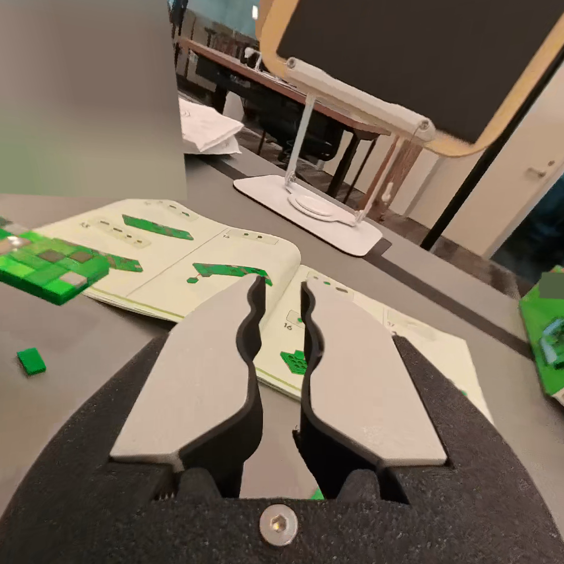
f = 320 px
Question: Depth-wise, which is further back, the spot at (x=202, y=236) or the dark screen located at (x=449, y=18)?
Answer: the dark screen located at (x=449, y=18)

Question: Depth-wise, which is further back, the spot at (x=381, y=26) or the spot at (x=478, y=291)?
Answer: the spot at (x=478, y=291)

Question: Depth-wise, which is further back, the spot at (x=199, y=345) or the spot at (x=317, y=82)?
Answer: the spot at (x=317, y=82)

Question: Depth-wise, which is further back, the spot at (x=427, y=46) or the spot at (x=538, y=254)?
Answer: the spot at (x=538, y=254)

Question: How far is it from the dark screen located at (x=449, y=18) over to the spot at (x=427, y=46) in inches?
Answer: ~1.3 inches

